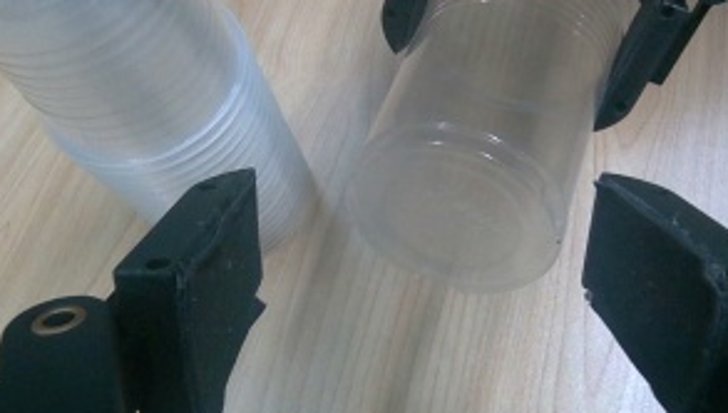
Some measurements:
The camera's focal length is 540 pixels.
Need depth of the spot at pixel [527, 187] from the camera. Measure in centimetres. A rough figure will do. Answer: 11 cm
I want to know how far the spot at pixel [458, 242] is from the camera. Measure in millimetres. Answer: 126 mm
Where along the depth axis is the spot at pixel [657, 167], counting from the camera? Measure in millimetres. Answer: 232 mm
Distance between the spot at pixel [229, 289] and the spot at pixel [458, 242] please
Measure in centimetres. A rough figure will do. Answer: 6 cm
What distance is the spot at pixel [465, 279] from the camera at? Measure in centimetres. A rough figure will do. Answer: 13 cm
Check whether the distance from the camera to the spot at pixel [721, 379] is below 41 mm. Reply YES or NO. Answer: NO
